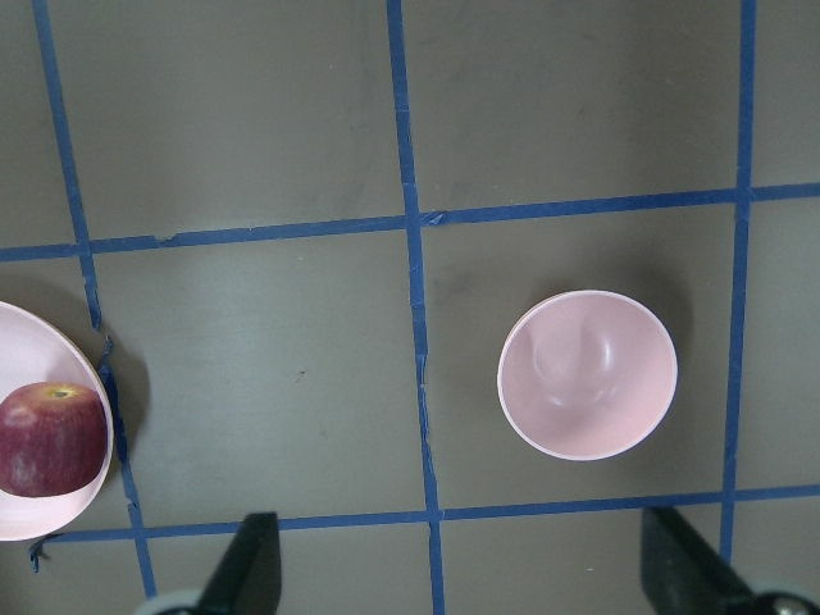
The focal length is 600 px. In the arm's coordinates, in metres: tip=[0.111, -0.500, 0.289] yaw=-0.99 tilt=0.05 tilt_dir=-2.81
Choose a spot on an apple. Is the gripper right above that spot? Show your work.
Apple: pixel (53, 422)
Spot straight below the gripper: (436, 326)
Offset right in the image ≈ -0.258 m
Offset up in the image ≈ -0.046 m
Image right, in the arm's axes = (cos(yaw), sin(yaw)) = (cos(-0.99), sin(-0.99)) = (0.549, -0.836)
Image up, in the arm's axes = (-sin(yaw), cos(yaw)) = (0.836, 0.549)
Move = offset right * image right + offset up * image up = -0.258 * (0.549, -0.836) + (-0.046) * (0.836, 0.549) = (-0.180, 0.190) m
Goal = tip + move = (0.111, -0.500) + (-0.180, 0.190) = (-0.069, -0.310) m
Length of the move = sqrt((-0.180)^2 + 0.190^2) = 0.262 m
Lined up (within 0.02 m)? 0.262 >= 0.02, so no
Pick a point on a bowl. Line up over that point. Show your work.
Bowl: pixel (587, 365)
Spot straight below the gripper: (436, 326)
Offset right in the image ≈ 0.113 m
Offset up in the image ≈ -0.032 m
Image right, in the arm's axes = (cos(yaw), sin(yaw)) = (cos(-0.99), sin(-0.99)) = (0.549, -0.836)
Image up, in the arm's axes = (-sin(yaw), cos(yaw)) = (0.836, 0.549)
Move = offset right * image right + offset up * image up = 0.113 * (0.549, -0.836) + (-0.032) * (0.836, 0.549) = (0.035, -0.112) m
Goal = tip + move = (0.111, -0.500) + (0.035, -0.112) = (0.146, -0.612) m
Length of the move = sqrt(0.035^2 + (-0.112)^2) = 0.117 m
Lined up before the move (within 0.02 m)? 0.117 >= 0.02, so no
